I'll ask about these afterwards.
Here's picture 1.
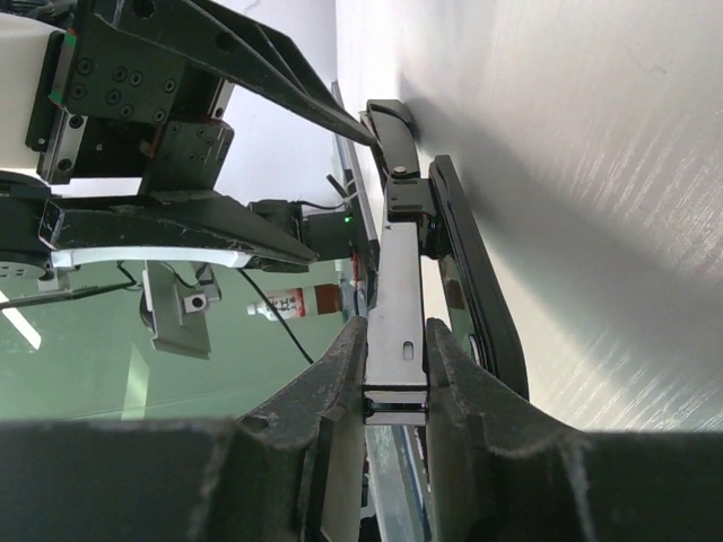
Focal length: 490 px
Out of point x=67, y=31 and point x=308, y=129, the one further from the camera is point x=308, y=129.
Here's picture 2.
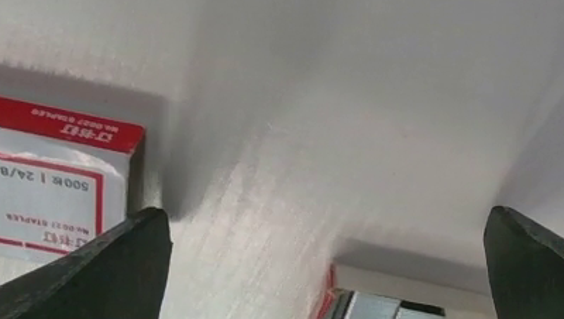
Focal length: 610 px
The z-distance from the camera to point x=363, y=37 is 127 mm.
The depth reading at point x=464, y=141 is 138 mm.
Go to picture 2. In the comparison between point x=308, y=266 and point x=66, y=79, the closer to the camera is point x=66, y=79.
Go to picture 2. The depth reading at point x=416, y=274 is 160 mm.
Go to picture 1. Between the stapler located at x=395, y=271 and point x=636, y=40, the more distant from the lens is the stapler located at x=395, y=271.
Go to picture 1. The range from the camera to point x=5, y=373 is 1964 mm.
